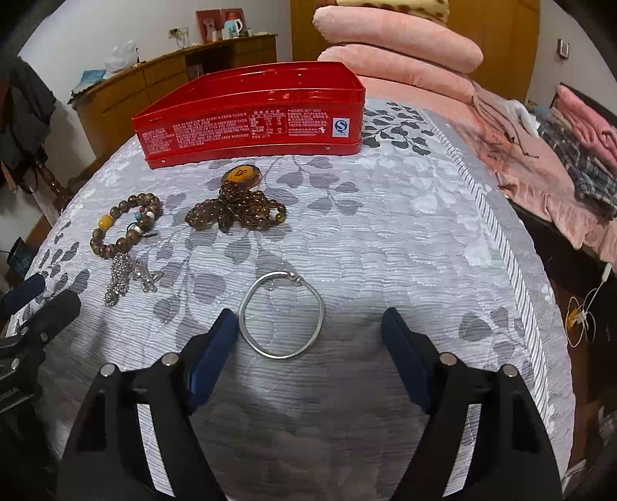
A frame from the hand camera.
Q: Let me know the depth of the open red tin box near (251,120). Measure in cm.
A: 18.8 centimeters
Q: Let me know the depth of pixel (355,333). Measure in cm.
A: 11.5 centimeters
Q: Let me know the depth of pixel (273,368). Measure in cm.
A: 10.4 centimeters
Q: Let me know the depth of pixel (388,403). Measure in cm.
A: 9.1 centimeters
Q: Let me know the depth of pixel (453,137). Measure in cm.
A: 26.7 centimeters
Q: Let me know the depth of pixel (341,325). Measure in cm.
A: 11.8 centimeters
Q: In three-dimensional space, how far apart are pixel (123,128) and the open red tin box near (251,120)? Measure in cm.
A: 154.1 centimeters
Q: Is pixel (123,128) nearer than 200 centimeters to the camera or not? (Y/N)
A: Y
